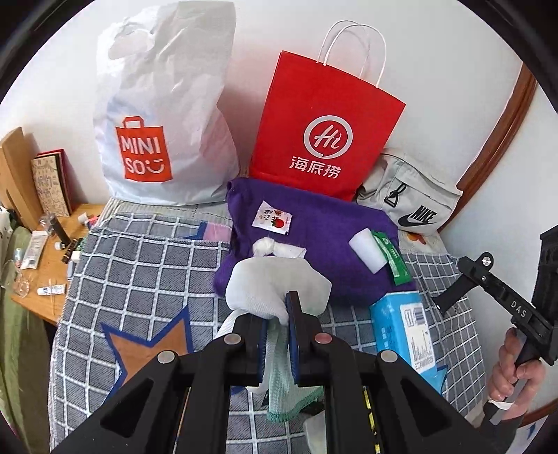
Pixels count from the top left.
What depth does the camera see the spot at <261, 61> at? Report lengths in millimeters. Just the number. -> 292
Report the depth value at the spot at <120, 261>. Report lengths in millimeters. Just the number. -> 260
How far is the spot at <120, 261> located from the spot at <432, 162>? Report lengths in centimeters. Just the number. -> 78.5
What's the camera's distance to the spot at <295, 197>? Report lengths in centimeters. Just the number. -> 40.9
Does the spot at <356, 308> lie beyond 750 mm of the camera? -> No.
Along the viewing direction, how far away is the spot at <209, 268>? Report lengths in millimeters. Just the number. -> 298
